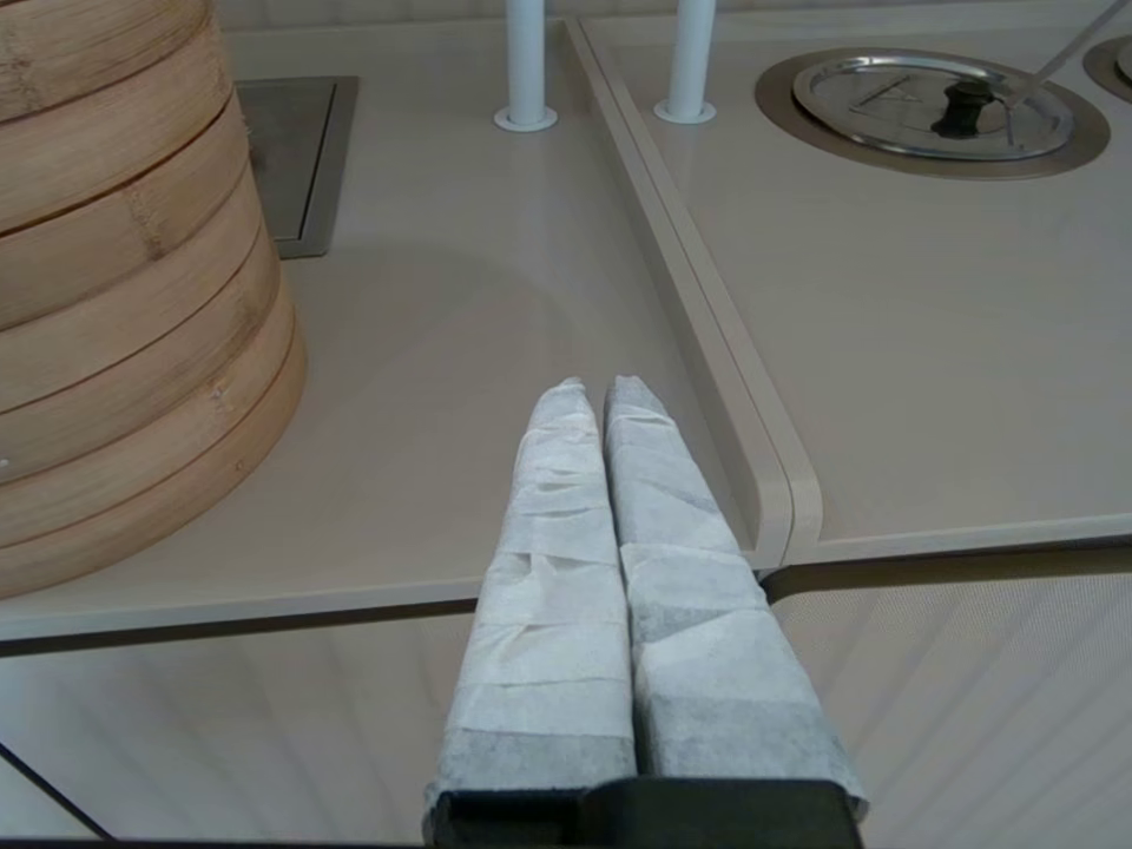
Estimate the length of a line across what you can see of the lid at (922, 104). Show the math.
Real size ≈ 19.9 cm
Edges: (792, 88), (1074, 123)
Size in the image = √((1074 − 792)² + (123 − 88)²) = 284 px
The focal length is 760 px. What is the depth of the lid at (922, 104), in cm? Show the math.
Depth = focal length × real size / size in the image = 760 × 19.9 / 284 = 53.3 cm
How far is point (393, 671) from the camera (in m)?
0.331
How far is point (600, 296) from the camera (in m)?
0.423
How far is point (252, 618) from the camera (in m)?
0.303
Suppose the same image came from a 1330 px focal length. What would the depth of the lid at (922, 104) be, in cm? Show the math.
Depth = focal length × real size / size in the image = 1330 × 19.9 / 284 = 93.2 cm
